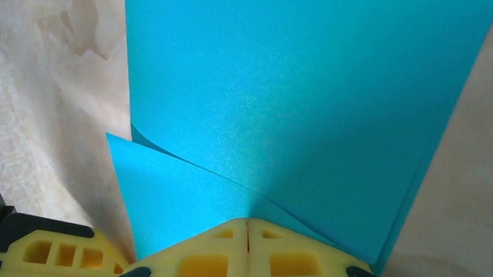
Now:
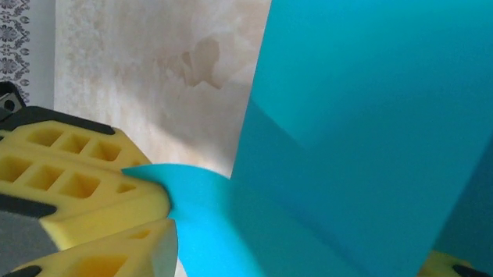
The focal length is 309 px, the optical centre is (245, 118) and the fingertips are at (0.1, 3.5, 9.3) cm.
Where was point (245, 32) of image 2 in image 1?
out of view
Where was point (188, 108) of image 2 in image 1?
[81, 82]
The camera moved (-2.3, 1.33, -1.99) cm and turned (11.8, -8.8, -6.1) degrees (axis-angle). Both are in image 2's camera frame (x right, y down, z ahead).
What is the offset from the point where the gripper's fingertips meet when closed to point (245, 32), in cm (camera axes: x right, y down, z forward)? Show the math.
In image 1: out of view, so can't triangulate
Depth ≈ 14.1 cm
Right of the camera = (x - centre x) · depth / focal length = (245 - 245) · 14.1 / 309 = 0.0 cm
Down from the camera = (y - centre y) · depth / focal length = (32 - 118) · 14.1 / 309 = -3.9 cm
From the fingertips = (right, down, depth) - fingertips = (0.0, -3.9, 14.1) - (0.1, 3.5, 9.3) = (-0.1, -7.4, 4.8) cm
Between the fingers? no
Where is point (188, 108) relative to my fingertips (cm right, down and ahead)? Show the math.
In image 1: (81, 82)
Lens distortion: small
Without the rotation = (81, 82) rotated by (-11.8, 8.8, 6.1) degrees = (140, 133)
Shift in x = 140 - 188 = -48 px
Pixels from centre = 140 - 245 = -105 px
Depth = (focal length · move right - pixels from centre · move ahead) / shift = (309 · (-2.3) - (-105) · (-1.99)) / (-48) = (-710.7 - 208.95) / (-48) = -919.65 / (-48) = 19.2 cm
Right of the camera = (x - centre x) · depth / focal length = (188 - 245) · 19.2 / 309 = -3.5 cm
Down from the camera = (y - centre y) · depth / focal length = (108 - 118) · 19.2 / 309 = -0.6 cm
From the fingertips = (right, down, depth) - fingertips = (-3.5, -0.6, 19.2) - (0.1, 3.5, 9.3) = (-3.6, -4.1, 9.9) cm
Between the fingers? no
